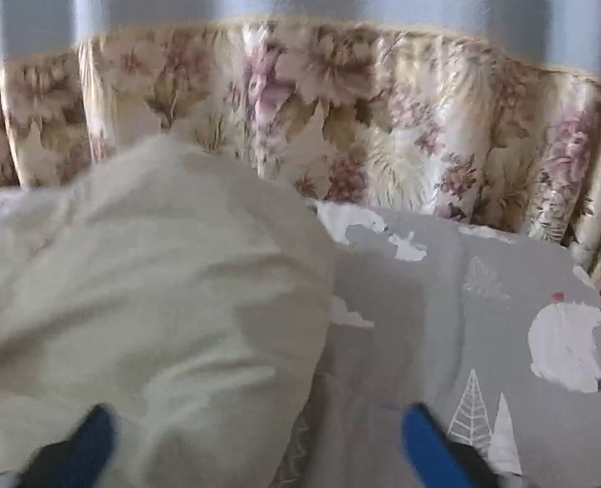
Which is further off, pixel [283, 10] or the garment at [133, 336]?
A) the garment at [133, 336]
B) pixel [283, 10]

B

Which is further off, pixel [438, 475] or pixel [303, 149]?
A) pixel [438, 475]
B) pixel [303, 149]

B

Which is further off, pixel [108, 470] or pixel [235, 385]?
A) pixel [235, 385]
B) pixel [108, 470]

A

